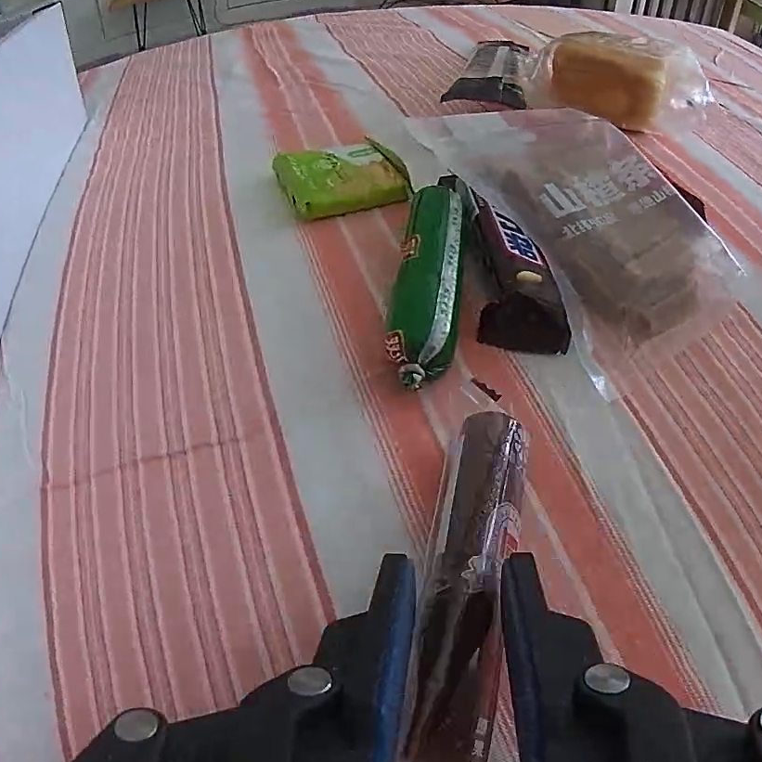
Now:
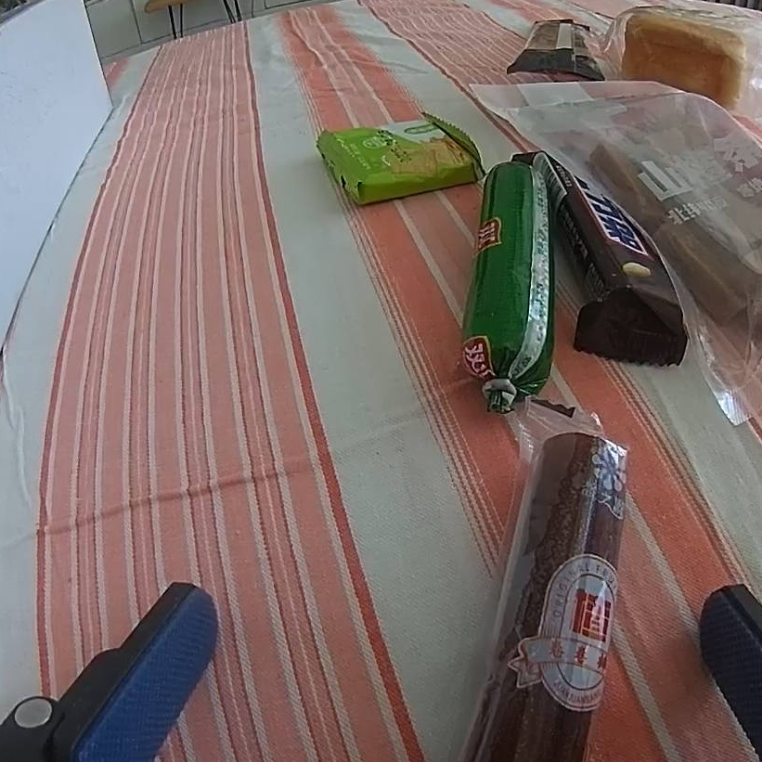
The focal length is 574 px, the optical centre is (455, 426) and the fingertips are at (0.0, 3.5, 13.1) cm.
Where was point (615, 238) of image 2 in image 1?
[515, 251]
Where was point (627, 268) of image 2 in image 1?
[521, 276]
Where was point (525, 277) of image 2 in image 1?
[435, 284]
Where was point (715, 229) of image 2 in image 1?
[602, 242]
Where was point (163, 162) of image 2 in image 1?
[137, 176]
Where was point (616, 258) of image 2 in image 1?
[513, 267]
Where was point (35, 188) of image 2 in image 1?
[22, 197]
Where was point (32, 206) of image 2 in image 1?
[20, 213]
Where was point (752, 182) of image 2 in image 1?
[642, 200]
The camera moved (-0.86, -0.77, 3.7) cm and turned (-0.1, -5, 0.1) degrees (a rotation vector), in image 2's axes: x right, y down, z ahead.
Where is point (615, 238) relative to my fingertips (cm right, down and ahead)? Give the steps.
Same point in image 1: (515, 251)
Lens distortion: too large to triangulate
Depth ≈ 15.5 cm
Right of the camera ≈ 4.6 cm
Down from the camera ≈ -5.4 cm
From the fingertips = (right, down, depth) − fingertips = (4.6, -5.4, 15.5) − (0.0, 3.5, 13.1) = (4.6, -8.9, 2.4) cm
Between the fingers? no
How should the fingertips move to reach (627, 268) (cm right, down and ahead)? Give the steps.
Same point in image 1: (521, 276)
Lens distortion: too large to triangulate
Depth ≈ 14.7 cm
Right of the camera ≈ 4.7 cm
Down from the camera ≈ -4.3 cm
From the fingertips = (right, down, depth) − fingertips = (4.7, -4.3, 14.7) − (0.0, 3.5, 13.1) = (4.7, -7.8, 1.6) cm
Between the fingers? no
